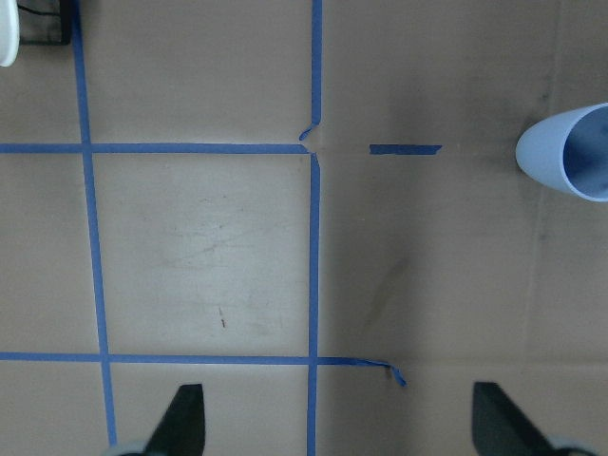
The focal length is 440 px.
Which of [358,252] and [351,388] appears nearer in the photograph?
[358,252]

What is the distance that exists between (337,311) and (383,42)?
28.7 cm

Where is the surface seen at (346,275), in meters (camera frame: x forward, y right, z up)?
(0.485, 0.042, -0.054)

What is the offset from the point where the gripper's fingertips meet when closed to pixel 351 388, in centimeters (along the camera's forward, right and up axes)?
(35.1, 3.8, -12.9)

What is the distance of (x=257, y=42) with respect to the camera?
1.438ft

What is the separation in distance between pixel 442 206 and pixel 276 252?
184 millimetres

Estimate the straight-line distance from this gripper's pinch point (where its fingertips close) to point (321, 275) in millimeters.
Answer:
325

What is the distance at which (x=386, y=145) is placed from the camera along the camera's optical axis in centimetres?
45.6

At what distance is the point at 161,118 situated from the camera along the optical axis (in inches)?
17.90

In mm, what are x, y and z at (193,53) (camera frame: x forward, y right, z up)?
(441, -115, 175)

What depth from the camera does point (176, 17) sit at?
0.43 meters

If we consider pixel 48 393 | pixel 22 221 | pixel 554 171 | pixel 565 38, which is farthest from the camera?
pixel 48 393

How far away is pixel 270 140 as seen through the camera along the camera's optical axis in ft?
1.50

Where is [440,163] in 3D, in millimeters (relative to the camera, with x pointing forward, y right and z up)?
(459, 138, 66)

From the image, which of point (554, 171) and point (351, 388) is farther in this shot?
point (351, 388)

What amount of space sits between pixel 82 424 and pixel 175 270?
0.758 ft

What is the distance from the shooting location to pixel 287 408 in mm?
518

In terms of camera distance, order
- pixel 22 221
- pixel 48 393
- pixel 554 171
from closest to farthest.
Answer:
pixel 554 171 → pixel 22 221 → pixel 48 393

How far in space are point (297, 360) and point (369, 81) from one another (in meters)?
0.32

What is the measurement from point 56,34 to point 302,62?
0.801 feet

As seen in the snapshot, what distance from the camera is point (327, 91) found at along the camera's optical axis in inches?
17.58

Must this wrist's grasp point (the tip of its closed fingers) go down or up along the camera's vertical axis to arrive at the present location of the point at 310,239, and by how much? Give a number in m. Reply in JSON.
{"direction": "up", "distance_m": 0.045}

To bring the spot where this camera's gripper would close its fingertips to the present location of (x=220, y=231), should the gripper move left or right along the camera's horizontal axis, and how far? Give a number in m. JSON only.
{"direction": "left", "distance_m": 0.107}

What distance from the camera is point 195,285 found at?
0.49 m

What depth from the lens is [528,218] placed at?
1.536 ft

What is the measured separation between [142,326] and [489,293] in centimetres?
39.1
